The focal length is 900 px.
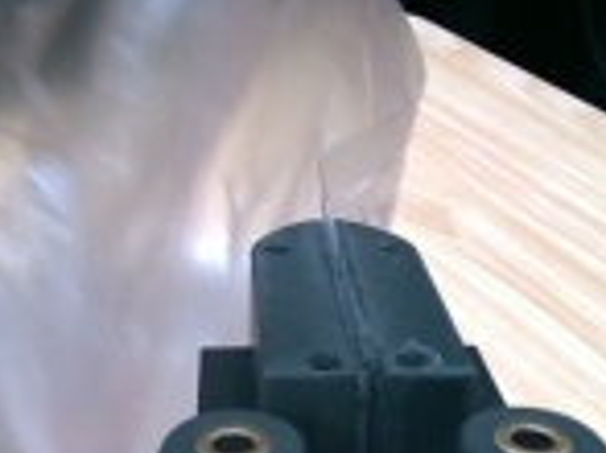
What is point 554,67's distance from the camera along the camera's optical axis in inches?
65.07

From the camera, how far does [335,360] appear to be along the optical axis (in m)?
0.084

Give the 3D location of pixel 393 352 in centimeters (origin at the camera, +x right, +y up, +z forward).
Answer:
(0.8, -1.2, 8.5)

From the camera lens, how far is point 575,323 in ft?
1.445

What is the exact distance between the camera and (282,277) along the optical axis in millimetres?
109

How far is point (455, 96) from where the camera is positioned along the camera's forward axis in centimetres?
62.4

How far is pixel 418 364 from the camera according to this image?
0.085 meters

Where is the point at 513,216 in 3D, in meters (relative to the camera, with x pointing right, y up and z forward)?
(0.117, 0.006, 0.512)

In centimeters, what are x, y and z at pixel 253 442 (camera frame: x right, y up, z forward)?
(-0.4, -1.8, 7.3)

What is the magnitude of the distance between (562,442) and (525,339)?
0.368 m

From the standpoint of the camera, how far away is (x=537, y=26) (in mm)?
1612

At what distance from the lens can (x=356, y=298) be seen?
99mm

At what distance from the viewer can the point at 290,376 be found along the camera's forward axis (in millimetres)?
81
